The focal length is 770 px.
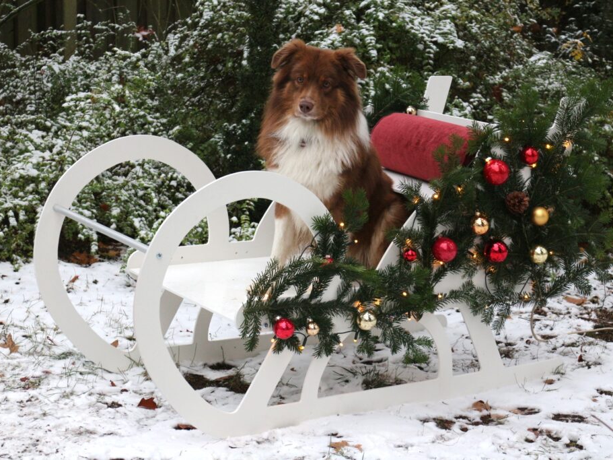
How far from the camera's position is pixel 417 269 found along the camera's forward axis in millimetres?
2813

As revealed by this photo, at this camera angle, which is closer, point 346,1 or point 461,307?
point 461,307

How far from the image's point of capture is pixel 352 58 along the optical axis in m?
2.93

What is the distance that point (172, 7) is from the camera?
275 inches

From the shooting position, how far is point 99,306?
413cm

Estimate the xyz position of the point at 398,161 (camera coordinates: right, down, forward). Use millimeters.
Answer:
(417, -310, 3493)

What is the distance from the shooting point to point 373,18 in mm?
5537

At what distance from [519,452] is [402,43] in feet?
12.3

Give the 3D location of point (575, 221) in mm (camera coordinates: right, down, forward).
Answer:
(1044, -34, 2982)

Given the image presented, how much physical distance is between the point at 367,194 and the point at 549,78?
340cm

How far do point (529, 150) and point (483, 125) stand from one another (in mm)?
284

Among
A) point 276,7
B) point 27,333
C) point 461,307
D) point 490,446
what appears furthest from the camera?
point 276,7

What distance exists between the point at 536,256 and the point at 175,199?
3.10m

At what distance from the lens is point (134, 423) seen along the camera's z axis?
9.12 ft

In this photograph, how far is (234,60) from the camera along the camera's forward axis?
18.8 feet

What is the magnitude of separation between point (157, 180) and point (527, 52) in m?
3.39

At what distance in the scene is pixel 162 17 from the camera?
22.7 feet

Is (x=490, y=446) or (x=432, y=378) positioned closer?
(x=490, y=446)

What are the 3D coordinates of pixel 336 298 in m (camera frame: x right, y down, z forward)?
(0.11, 0.25, 2.76)

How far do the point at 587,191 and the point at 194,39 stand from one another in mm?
3688

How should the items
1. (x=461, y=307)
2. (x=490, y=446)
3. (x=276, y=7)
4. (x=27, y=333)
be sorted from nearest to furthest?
(x=490, y=446)
(x=461, y=307)
(x=27, y=333)
(x=276, y=7)

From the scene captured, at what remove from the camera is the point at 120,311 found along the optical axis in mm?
4052

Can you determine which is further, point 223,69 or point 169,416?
point 223,69
